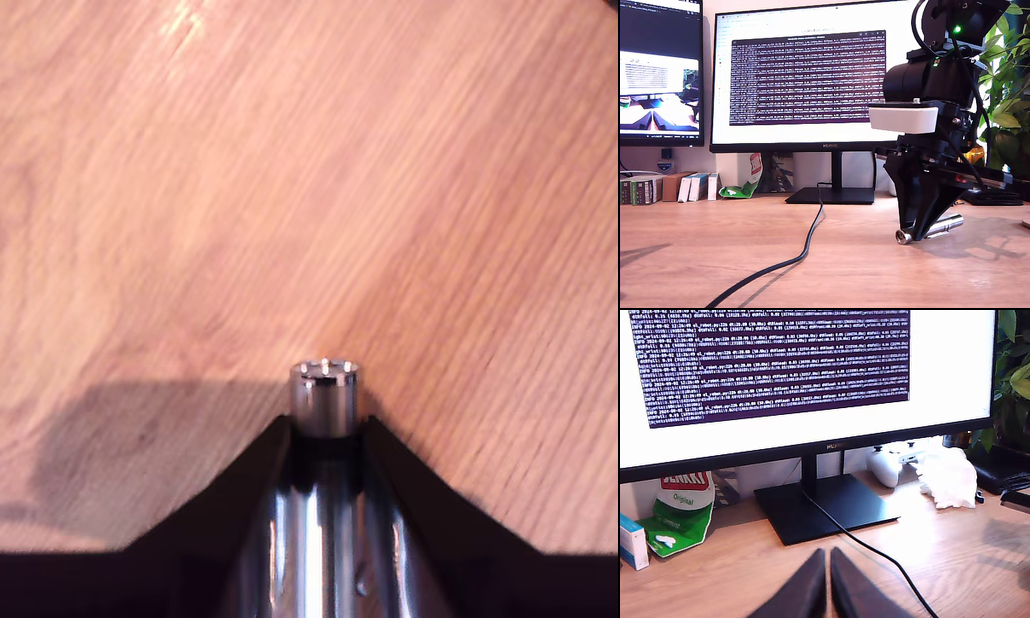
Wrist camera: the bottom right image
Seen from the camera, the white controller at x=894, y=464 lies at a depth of 67.8 centimetres.
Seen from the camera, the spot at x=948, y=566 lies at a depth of 46.8 centimetres.
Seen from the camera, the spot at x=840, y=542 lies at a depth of 52.0 centimetres.
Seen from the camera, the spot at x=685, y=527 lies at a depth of 53.5 centimetres.
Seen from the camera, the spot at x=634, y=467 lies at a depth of 44.3 centimetres.
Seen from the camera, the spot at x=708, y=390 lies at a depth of 45.5 centimetres.
